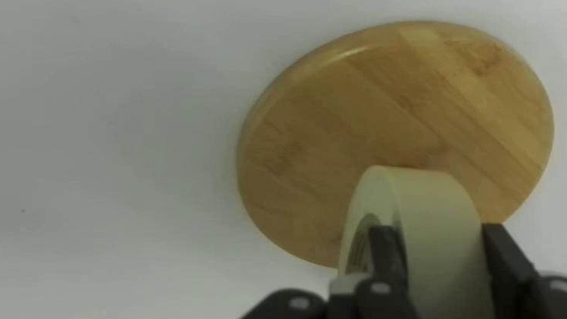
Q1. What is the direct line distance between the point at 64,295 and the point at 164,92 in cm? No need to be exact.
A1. The point at 164,92 lies at a distance from the point at 64,295 of about 17 centimeters.

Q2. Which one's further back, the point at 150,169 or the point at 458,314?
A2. When the point at 150,169 and the point at 458,314 are compared by camera distance, the farther is the point at 150,169.

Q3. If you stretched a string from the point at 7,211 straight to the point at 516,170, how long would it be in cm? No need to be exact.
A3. The Euclidean distance from the point at 7,211 to the point at 516,170 measures 26 centimeters.

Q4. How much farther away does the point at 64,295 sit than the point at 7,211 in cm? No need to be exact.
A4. The point at 64,295 is more remote from the camera than the point at 7,211 by 5 centimeters.

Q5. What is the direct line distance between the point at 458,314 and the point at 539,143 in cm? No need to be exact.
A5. The distance from the point at 458,314 to the point at 539,143 is 15 centimeters.

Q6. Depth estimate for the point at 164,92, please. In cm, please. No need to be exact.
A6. The camera is separated from the point at 164,92 by 26 centimeters.

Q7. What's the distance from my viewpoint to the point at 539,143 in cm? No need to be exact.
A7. The distance between the lens and the point at 539,143 is 26 centimeters.

